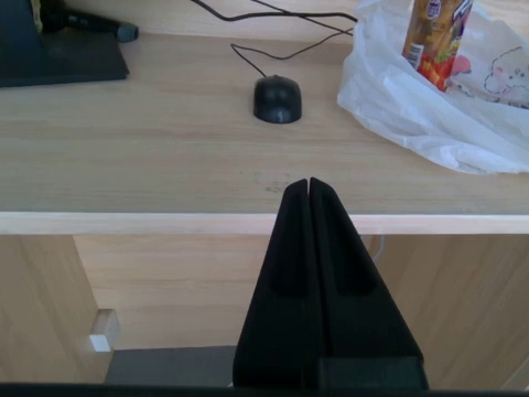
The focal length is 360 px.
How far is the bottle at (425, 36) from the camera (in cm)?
41.5
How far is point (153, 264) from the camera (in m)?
0.916
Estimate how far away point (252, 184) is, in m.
0.278
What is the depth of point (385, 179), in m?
0.298
